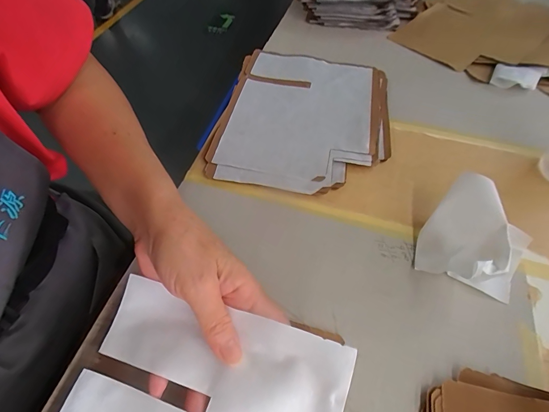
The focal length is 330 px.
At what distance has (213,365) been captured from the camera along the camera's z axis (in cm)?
22.6

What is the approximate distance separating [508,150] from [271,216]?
305mm

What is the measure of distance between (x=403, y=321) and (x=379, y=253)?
64mm

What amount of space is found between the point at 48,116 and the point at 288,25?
19.14 inches

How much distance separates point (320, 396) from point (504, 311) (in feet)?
0.62

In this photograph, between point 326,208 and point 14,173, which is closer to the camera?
point 14,173

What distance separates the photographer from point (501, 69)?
0.47 m

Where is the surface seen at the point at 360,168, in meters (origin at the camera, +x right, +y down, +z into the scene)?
(0.099, -0.043, 0.378)

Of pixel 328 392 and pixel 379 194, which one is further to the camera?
pixel 379 194

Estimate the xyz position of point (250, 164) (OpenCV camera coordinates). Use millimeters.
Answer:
(-27, -47, 374)

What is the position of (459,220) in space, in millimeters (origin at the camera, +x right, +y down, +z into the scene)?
(172, 13, 303)

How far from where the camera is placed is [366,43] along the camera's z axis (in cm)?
55.4

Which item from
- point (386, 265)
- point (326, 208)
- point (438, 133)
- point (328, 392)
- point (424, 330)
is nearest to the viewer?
point (328, 392)

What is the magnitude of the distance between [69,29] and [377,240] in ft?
1.06

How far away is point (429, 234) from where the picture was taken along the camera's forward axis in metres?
0.32

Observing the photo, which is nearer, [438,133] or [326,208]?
[326,208]

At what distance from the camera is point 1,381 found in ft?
0.81

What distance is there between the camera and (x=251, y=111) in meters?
0.42

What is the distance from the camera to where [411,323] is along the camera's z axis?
0.28 meters

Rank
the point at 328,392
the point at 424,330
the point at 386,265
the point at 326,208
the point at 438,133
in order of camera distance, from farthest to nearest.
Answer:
the point at 438,133, the point at 326,208, the point at 386,265, the point at 424,330, the point at 328,392

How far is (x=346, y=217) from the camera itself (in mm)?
339

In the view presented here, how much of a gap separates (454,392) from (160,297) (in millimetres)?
231

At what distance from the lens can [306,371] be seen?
0.22 meters
